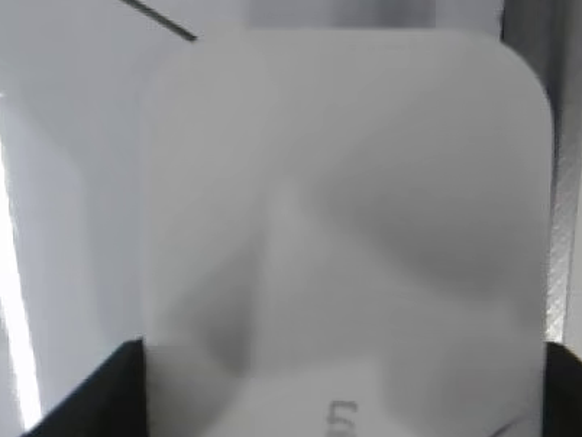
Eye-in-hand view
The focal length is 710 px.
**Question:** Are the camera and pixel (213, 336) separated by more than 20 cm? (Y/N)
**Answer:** N

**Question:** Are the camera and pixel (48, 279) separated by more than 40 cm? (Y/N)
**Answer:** N

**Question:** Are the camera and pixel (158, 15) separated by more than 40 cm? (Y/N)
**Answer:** N

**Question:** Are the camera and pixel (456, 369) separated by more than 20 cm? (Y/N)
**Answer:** N

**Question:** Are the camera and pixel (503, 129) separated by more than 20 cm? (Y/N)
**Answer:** N

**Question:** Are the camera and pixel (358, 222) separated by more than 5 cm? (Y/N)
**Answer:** Y

